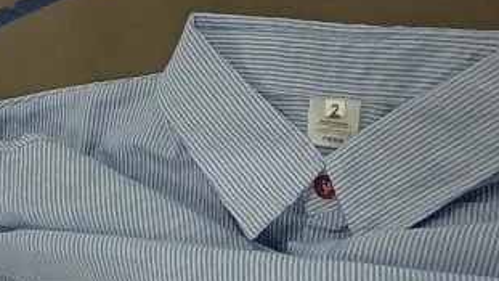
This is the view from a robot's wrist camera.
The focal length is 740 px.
The white label near (331, 116) has a depth from the camera of thirty-five centimetres.
The white label near (331, 116) is approximately two centimetres in width.
The camera is separated from the dark red button by thirty-five centimetres.
